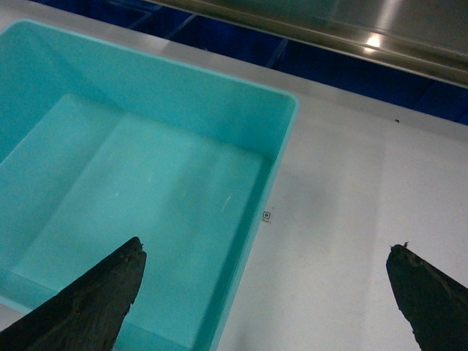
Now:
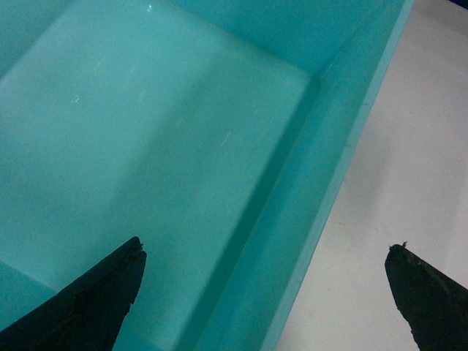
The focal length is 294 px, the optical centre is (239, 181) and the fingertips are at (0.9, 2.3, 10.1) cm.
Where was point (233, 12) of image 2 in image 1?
[216, 126]
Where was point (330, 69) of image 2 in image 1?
[274, 151]
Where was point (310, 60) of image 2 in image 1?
[262, 148]
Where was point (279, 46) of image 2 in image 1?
[243, 142]
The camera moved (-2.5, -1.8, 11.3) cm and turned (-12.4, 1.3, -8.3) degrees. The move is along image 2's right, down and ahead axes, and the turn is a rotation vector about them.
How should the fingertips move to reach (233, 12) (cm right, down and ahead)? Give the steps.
In image 1: (216, 126)
Lens distortion: small
Without the rotation = (216, 126) rotated by (12.4, -1.3, 8.3) degrees = (221, 53)
Disparity in y = 53 - 12 = 41 px
Pixels from centre = 53 - 181 = -128 px
Depth = (focal length * move down - pixels from centre * move ahead) / disparity = (294 * (-1.8) - (-128) * 11.3) / 41 = (-529.2 - (-1446.4)) / 41 = 917.2 / 41 = 22.4 cm
Right of the camera ≈ -0.5 cm
Down from the camera ≈ -13.0 cm
Offset = (right, down, depth) - fingertips = (-0.5, -13.0, 22.4) - (0.9, 2.3, 10.1) = (-1.4, -15.3, 12.3) cm
Is that point where the fingertips would close? no
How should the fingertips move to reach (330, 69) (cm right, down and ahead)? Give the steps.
In image 1: (274, 151)
Lens distortion: small
Without the rotation = (274, 151) rotated by (12.4, -1.3, 8.3) degrees = (278, 90)
Disparity in x = 278 - 330 = -52 px
Pixels from centre = 278 - 239 = 39 px
Depth = (focal length * move right - pixels from centre * move ahead) / disparity = (294 * (-2.5) - 39 * 11.3) / (-52) = (-735 - 440.7) / (-52) = -1175.7 / (-52) = 22.6 cm
Right of the camera ≈ 7.0 cm
Down from the camera ≈ -8.8 cm
Offset = (right, down, depth) - fingertips = (7.0, -8.8, 22.6) - (0.9, 2.3, 10.1) = (6.1, -11.1, 12.5) cm
Is that point where the fingertips would close? no
